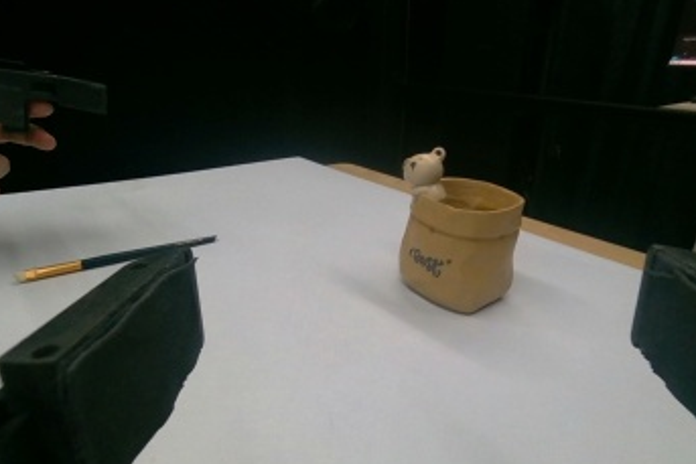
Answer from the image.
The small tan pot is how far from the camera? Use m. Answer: Roughly 0.288 m.
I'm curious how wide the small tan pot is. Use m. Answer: Roughly 0.076 m.
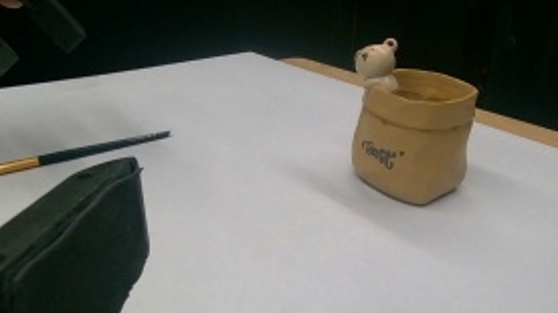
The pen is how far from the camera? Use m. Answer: Roughly 0.360 m.
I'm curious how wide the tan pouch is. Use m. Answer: Roughly 0.075 m.
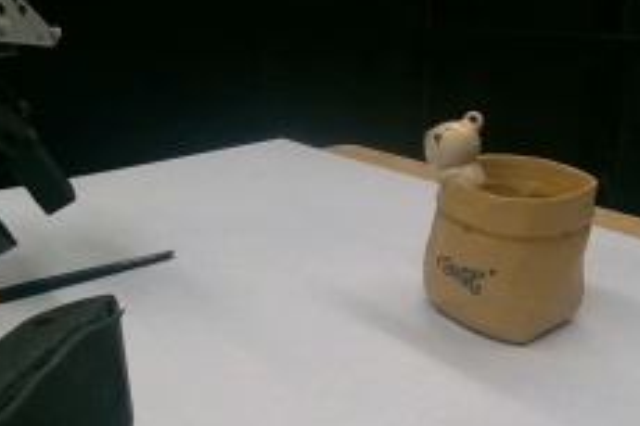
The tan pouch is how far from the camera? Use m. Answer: Roughly 0.282 m.
